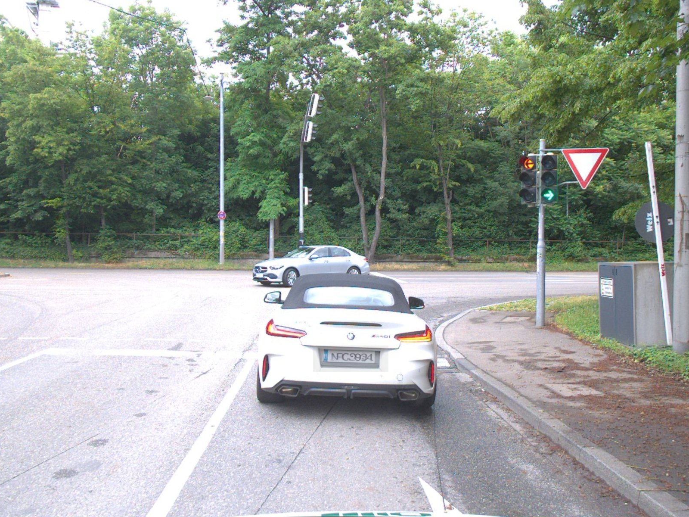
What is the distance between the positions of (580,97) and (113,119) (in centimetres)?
2800

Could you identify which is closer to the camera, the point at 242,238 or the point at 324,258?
the point at 324,258

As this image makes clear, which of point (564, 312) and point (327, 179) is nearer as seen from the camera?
point (564, 312)

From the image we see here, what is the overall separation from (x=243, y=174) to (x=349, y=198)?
6.14 meters

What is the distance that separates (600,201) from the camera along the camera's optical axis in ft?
132

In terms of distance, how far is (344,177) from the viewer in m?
40.1

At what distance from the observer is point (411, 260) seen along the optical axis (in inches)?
1549

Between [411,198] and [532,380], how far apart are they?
35.7 meters

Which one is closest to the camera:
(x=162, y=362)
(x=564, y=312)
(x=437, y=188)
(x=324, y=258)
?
(x=162, y=362)

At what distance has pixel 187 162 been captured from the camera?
45.2 meters

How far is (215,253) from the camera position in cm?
3878

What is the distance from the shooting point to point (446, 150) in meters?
40.5

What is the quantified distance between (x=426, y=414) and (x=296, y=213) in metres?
33.0

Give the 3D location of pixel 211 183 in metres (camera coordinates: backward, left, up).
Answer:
(-41.43, 7.97, 4.24)

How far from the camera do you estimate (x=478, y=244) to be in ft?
131

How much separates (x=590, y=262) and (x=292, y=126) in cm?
1828

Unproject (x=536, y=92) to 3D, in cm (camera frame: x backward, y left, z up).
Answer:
(-1469, -405, 334)

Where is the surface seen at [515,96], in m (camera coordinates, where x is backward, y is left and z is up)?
(-17.40, -4.28, 3.87)

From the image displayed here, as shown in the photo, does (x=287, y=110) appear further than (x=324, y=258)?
Yes

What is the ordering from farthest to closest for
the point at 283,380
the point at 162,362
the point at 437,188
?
1. the point at 437,188
2. the point at 162,362
3. the point at 283,380

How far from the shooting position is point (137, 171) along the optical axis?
124 feet

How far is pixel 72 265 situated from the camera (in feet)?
122

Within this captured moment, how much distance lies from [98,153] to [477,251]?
71.0 ft
